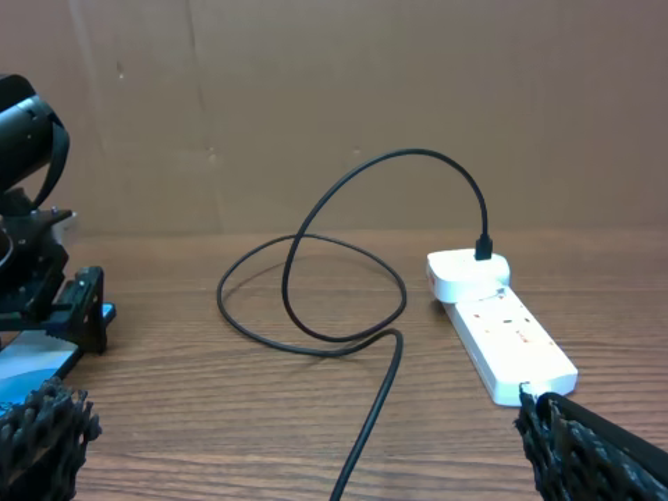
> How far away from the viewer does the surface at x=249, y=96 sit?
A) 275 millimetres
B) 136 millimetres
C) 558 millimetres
C)
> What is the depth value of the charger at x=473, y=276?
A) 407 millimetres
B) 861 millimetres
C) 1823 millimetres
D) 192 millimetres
A)
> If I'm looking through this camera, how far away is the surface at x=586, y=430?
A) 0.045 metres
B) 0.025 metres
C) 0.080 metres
C)
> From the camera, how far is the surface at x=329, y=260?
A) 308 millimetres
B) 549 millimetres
B)
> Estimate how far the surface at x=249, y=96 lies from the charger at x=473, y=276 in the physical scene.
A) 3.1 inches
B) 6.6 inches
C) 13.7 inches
C)
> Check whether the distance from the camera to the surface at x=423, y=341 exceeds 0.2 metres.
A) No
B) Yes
B)
